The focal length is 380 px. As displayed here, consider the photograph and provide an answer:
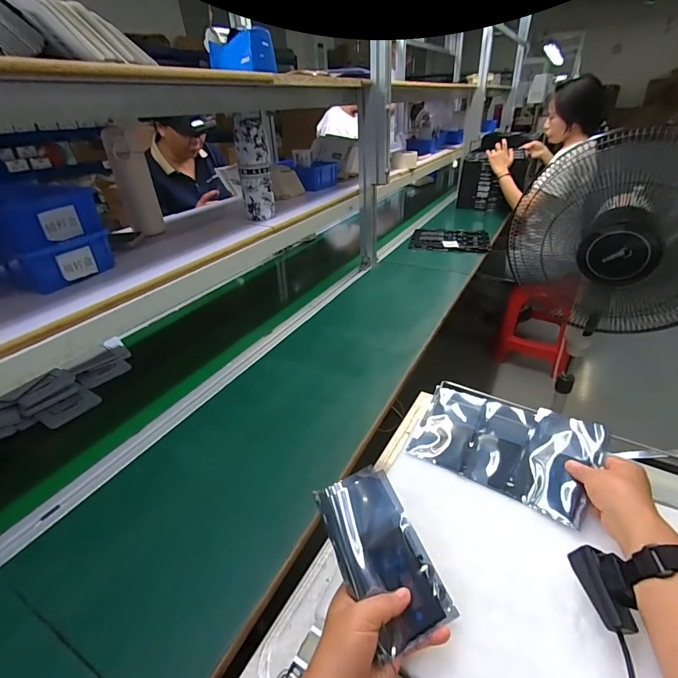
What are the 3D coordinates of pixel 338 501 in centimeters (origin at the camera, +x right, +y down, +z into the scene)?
(0.0, 17.2, 39.7)

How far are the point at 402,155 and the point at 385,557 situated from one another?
1326 millimetres

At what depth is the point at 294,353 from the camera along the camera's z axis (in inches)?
31.40

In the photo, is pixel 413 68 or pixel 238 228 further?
pixel 413 68

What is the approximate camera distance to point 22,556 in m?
0.443

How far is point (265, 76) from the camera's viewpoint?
62.1 centimetres

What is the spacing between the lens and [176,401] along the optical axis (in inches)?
26.51

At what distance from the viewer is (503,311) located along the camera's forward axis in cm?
181.4

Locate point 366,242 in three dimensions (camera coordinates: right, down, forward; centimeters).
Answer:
(8.5, -29.2, 114.3)

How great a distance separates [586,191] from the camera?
4.443 ft

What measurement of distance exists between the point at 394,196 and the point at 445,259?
109.7 cm

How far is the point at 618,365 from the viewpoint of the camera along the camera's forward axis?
220.4 centimetres

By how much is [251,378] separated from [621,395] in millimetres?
2320

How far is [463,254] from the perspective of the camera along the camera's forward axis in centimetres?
124.5

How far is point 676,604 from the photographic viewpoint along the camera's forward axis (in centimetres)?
31.6

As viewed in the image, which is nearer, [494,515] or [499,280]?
[494,515]

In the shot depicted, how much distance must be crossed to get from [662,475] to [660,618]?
0.888 feet

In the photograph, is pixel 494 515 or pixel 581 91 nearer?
pixel 494 515

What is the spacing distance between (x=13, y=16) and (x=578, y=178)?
5.104 ft

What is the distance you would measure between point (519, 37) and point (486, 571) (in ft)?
8.940

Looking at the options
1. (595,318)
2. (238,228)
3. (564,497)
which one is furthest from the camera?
(595,318)

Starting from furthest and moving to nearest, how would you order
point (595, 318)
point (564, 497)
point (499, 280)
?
point (499, 280)
point (595, 318)
point (564, 497)

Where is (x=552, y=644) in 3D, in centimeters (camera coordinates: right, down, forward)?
(20.6, 29.6, 36.5)
